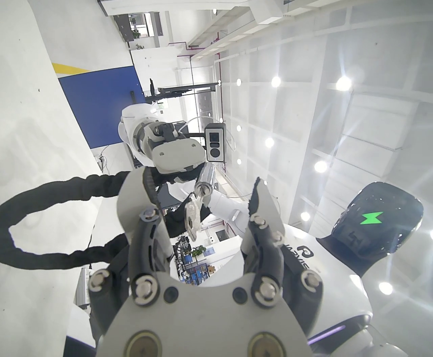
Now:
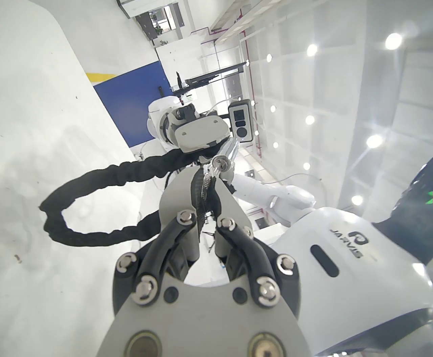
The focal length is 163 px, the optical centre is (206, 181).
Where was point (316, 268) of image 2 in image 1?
hidden
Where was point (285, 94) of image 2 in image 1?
[250, 117]
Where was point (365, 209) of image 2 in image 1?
[311, 225]
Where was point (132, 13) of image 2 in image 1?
[110, 12]
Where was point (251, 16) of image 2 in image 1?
[227, 41]
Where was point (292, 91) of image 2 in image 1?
[256, 115]
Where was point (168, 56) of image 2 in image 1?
[143, 61]
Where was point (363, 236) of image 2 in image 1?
[309, 250]
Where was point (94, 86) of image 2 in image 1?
[60, 79]
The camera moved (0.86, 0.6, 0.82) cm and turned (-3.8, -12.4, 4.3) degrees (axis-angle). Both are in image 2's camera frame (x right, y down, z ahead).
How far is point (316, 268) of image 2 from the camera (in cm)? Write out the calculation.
Same point in image 1: hidden, so can't triangulate
Estimated depth ≈ 31.4 cm
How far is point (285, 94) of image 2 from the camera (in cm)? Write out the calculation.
Same point in image 1: (250, 117)
Lens distortion: small
With the camera's turn undone = (250, 117) rotated by (3.8, 12.4, -4.3) degrees = (287, 93)
Shift in x = 287 − 285 = 2 px, too small to triangulate
Estimated depth ≈ 479.8 cm
